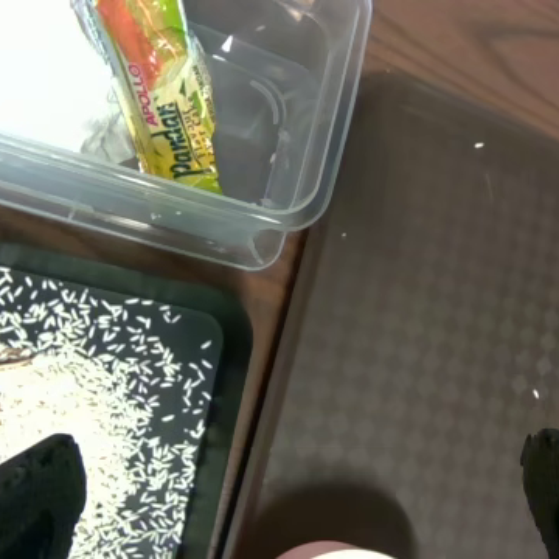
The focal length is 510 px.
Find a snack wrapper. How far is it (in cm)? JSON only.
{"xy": [135, 28], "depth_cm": 25.6}
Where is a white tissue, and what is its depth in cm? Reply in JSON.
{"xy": [14, 70], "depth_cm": 27.1}
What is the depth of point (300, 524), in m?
0.30
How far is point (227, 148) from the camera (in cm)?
31.2
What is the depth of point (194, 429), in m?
0.29
